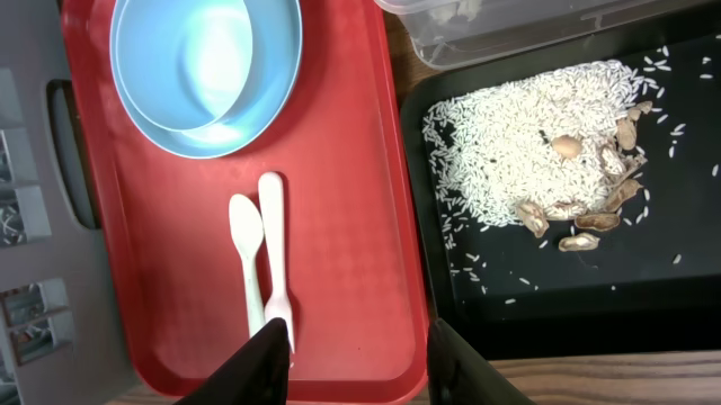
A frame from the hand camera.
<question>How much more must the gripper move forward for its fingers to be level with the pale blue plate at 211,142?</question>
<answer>Around 235 millimeters.</answer>
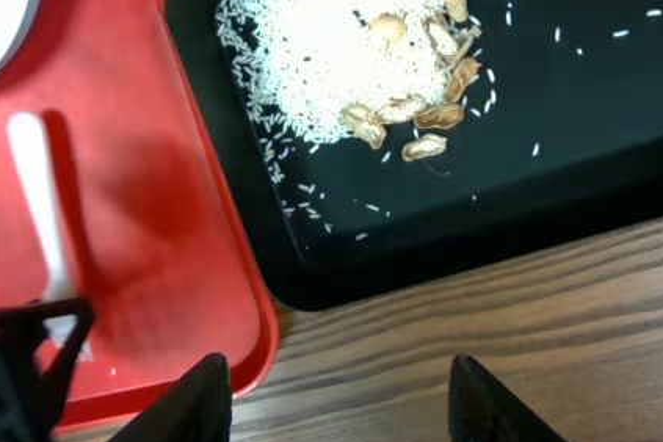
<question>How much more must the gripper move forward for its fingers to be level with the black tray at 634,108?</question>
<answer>Around 180 millimeters.</answer>
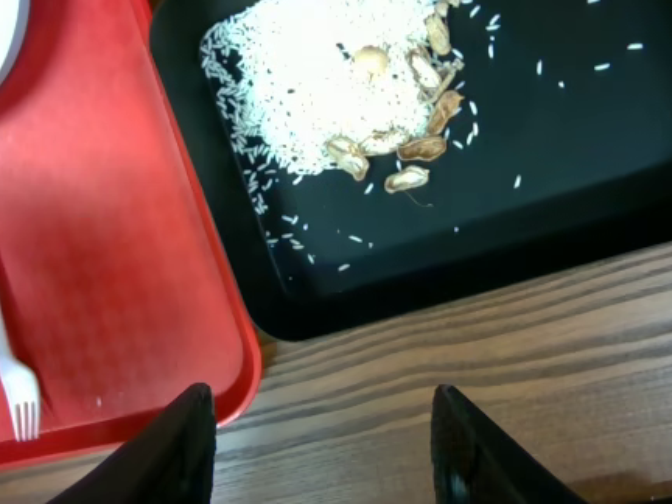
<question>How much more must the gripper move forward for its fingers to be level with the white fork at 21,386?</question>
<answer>Around 188 millimeters.</answer>
